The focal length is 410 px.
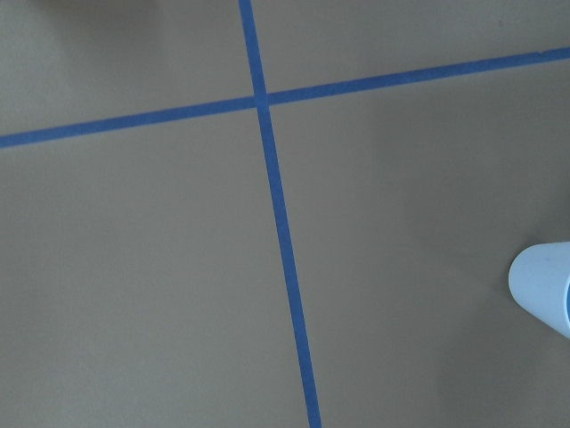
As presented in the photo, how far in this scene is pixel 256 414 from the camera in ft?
1.113

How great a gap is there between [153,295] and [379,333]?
0.615 ft

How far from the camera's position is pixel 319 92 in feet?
1.104

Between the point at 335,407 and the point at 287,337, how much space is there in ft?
0.232

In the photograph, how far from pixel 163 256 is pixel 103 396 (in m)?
0.124

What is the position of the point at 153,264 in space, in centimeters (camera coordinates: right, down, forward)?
(-10.7, 3.9, 33.5)

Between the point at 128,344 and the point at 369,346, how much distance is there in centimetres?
19.6

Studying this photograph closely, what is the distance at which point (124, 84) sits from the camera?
0.332 meters

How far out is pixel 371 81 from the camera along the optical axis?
1.106ft

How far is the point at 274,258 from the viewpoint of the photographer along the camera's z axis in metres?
0.338

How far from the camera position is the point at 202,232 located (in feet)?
1.102

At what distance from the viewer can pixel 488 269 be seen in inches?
13.46

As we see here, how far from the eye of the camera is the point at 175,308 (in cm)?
33.6

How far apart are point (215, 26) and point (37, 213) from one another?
0.680ft

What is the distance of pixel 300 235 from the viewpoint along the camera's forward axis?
33.8cm

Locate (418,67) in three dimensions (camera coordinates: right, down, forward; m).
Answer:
(0.108, -0.122, 0.338)

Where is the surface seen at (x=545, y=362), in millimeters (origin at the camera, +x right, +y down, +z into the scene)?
(217, 122, 345)

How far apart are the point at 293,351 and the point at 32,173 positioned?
0.255 m
